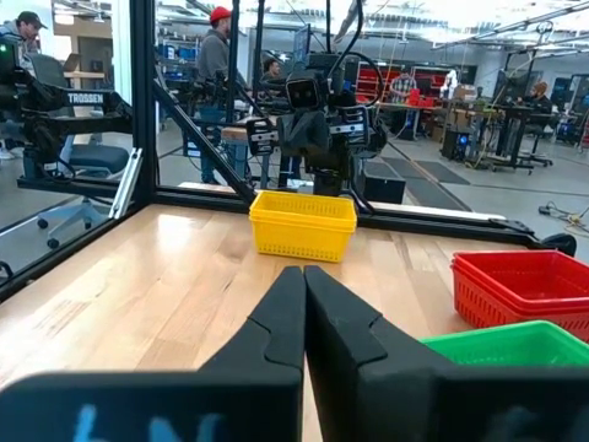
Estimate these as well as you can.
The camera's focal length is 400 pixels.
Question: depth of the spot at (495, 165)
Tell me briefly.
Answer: In this image, the depth of the spot at (495, 165) is roughly 514.7 cm.

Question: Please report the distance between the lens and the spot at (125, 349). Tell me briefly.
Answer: In camera coordinates, the spot at (125, 349) has a depth of 36.8 cm.

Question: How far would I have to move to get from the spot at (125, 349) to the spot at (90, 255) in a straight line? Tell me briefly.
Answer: A string stretched from the spot at (125, 349) to the spot at (90, 255) would measure 23.7 cm.

